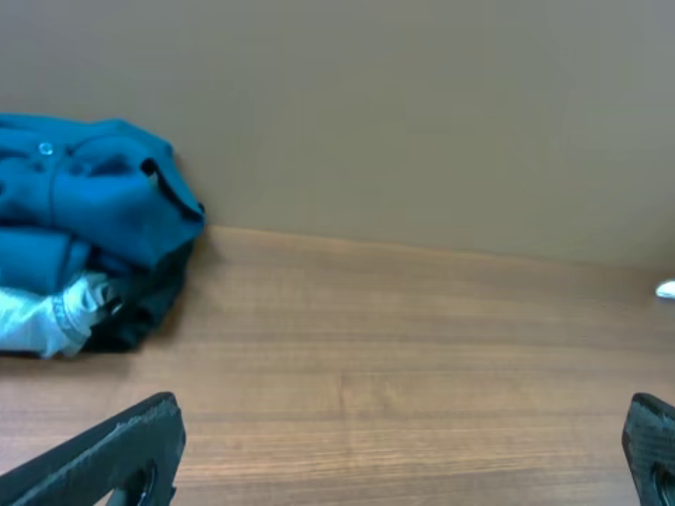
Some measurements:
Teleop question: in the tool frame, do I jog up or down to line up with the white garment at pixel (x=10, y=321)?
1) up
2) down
2)
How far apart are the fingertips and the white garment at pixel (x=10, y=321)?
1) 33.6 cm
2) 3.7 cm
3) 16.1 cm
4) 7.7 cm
1)
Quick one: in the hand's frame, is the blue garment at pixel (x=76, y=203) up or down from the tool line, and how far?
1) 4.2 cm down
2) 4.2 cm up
1)
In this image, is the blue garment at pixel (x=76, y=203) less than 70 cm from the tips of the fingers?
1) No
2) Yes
2)
